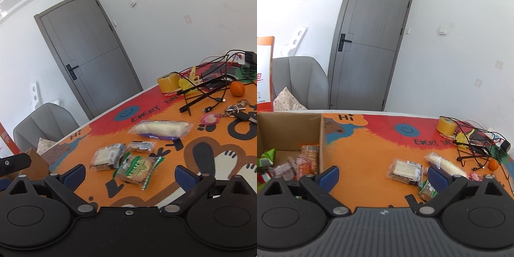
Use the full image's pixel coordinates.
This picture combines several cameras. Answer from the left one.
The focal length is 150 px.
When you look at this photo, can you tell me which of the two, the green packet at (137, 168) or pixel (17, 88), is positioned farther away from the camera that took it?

pixel (17, 88)

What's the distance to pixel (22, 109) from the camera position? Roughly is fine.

about 162 centimetres

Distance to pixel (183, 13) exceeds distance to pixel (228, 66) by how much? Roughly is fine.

about 14 centimetres

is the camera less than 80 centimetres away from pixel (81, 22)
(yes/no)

no

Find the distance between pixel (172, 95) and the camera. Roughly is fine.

about 46 centimetres

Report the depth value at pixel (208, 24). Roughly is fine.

about 51 centimetres

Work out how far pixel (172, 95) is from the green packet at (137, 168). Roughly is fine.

about 31 centimetres

